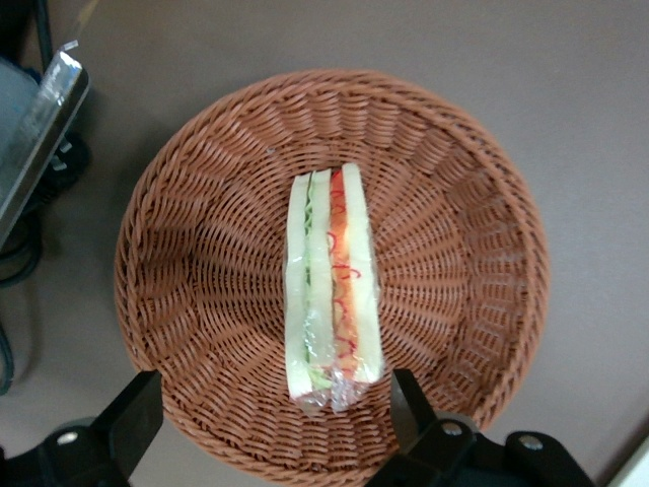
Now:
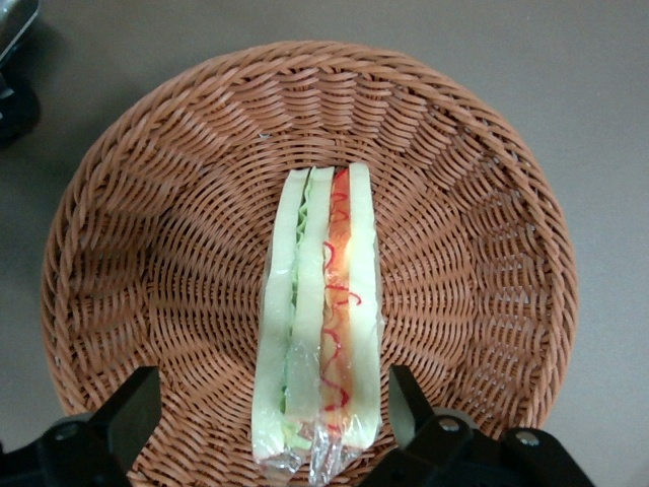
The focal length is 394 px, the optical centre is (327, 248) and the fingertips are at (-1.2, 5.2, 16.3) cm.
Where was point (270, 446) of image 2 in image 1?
[301, 388]
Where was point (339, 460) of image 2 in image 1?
[352, 392]
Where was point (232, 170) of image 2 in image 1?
[248, 182]
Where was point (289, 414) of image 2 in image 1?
[312, 362]
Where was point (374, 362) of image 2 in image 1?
[374, 320]
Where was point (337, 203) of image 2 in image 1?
[335, 199]
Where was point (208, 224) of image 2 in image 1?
[235, 229]
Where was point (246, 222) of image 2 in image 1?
[265, 223]
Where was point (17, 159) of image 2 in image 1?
[79, 197]
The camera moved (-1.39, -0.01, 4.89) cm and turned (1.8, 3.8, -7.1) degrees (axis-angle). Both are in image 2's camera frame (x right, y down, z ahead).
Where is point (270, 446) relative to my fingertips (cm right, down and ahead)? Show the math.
In image 1: (301, 388)
Lens distortion: small
With the camera's turn undone = (301, 388) rotated by (-1.8, -3.8, 7.1) degrees = (256, 397)
Shift in y = 397 - 446 = -49 px
Pixels from centre = 397 - 248 = 149 px
Depth = (focal length * move down - pixels from centre * move ahead) / shift = (394 * (-0.01) - 149 * 4.89) / (-49) = (-3.94 - 728.61) / (-49) = -732.55 / (-49) = 14.9 cm
Right of the camera = (x - centre x) * depth / focal length = (270 - 327) * 14.9 / 394 = -2.2 cm
Down from the camera = (y - centre y) * depth / focal length = (446 - 248) * 14.9 / 394 = 7.5 cm
Offset = (right, down, depth) - fingertips = (-2.2, 7.5, 14.9) - (-1.2, 5.2, 16.3) = (-1.0, 2.3, -1.4) cm
Between the fingers? no
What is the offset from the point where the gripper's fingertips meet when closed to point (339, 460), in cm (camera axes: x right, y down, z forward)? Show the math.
In image 1: (352, 392)
Lens distortion: small
With the camera's turn undone = (352, 392) rotated by (-1.8, -3.8, 7.1) degrees = (307, 406)
Shift in y = 406 - 460 = -54 px
Pixels from centre = 406 - 248 = 158 px
Depth = (focal length * move down - pixels from centre * move ahead) / shift = (394 * (-0.01) - 158 * 4.89) / (-54) = (-3.94 - 772.62) / (-54) = -776.56 / (-54) = 14.4 cm
Right of the camera = (x - centre x) * depth / focal length = (339 - 327) * 14.4 / 394 = 0.4 cm
Down from the camera = (y - centre y) * depth / focal length = (460 - 248) * 14.4 / 394 = 7.7 cm
Offset = (right, down, depth) - fingertips = (0.4, 7.7, 14.4) - (-1.2, 5.2, 16.3) = (1.6, 2.5, -1.9) cm
Between the fingers? no
